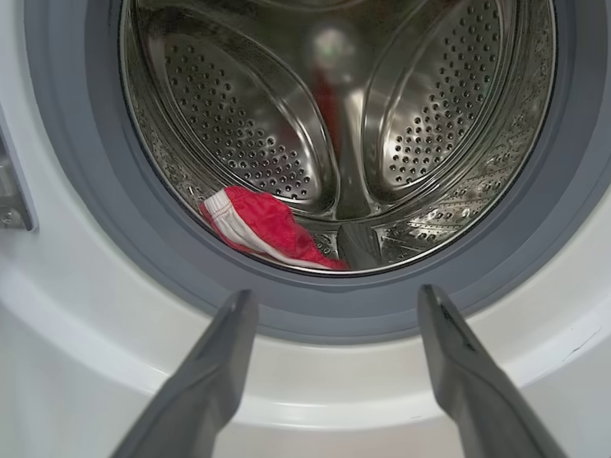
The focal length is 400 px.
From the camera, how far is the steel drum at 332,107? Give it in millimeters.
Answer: Roughly 479 millimeters
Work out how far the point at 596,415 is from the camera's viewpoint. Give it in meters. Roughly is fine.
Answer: Roughly 0.31 meters
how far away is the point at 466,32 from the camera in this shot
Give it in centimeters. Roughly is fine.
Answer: Roughly 43 centimeters
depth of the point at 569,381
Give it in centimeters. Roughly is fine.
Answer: Roughly 29 centimeters
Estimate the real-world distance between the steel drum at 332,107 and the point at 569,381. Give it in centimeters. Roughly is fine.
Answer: Roughly 37 centimeters
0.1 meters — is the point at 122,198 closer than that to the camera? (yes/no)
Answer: No
